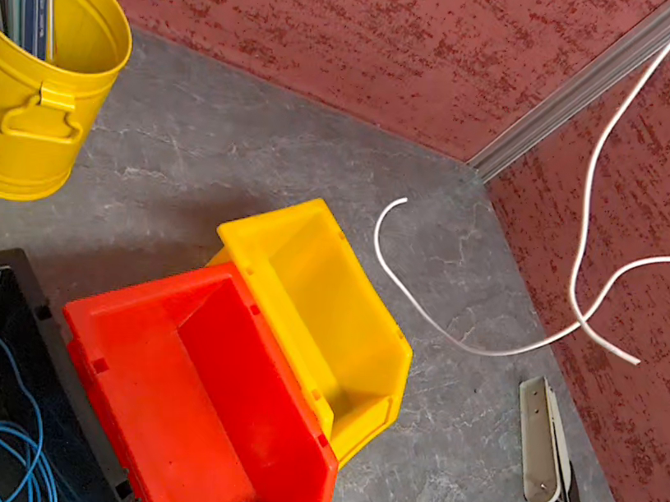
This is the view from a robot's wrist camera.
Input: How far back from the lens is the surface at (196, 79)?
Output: 56.0 cm.
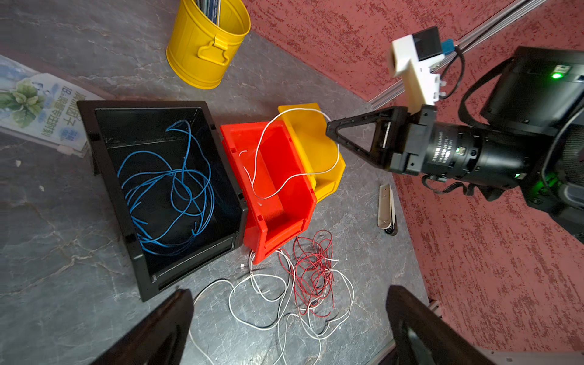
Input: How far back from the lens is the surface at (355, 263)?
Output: 48.2 cm.
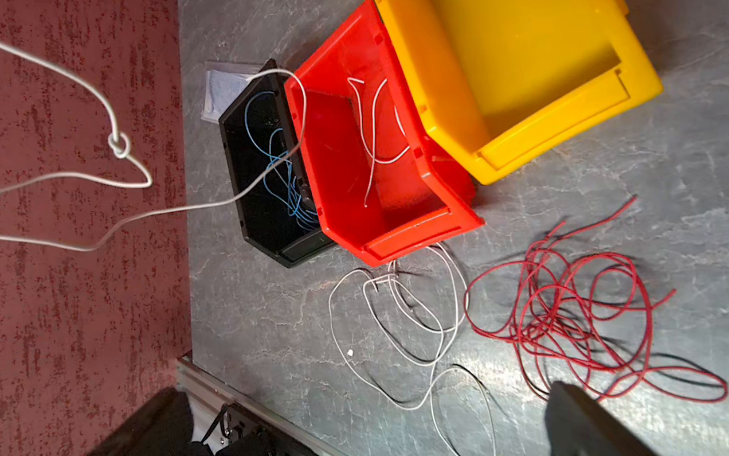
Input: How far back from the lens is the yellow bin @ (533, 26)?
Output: 27.8 cm.
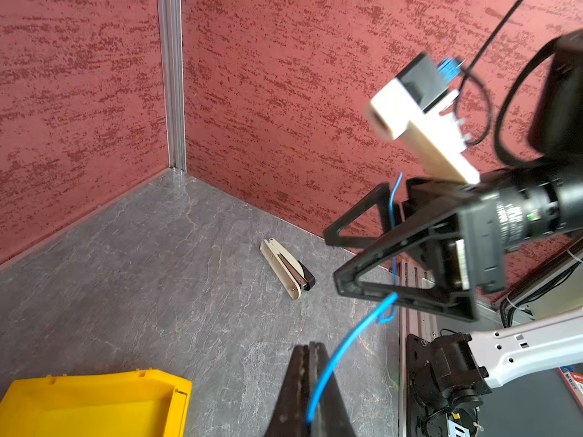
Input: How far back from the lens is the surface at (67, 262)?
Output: 48.0 cm.
